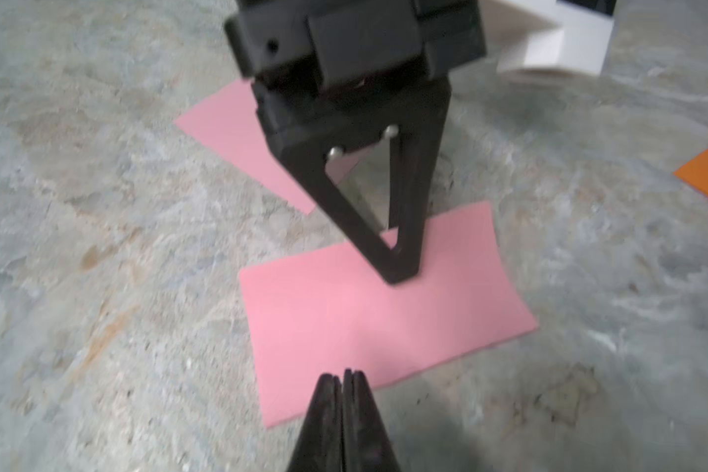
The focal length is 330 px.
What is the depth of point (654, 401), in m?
0.129
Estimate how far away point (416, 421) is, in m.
0.125
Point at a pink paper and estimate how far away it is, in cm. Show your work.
Location: (328, 319)
Endpoints: (253, 348), (500, 260)
Size in pixels = sqrt((500 - 253)^2 + (348 - 260)^2) = 262 px
Real size: about 12.0 cm
Distance = focal length * real size / size in pixels = 330 * 12.0 / 262 = 15.1 cm
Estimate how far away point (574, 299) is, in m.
0.152
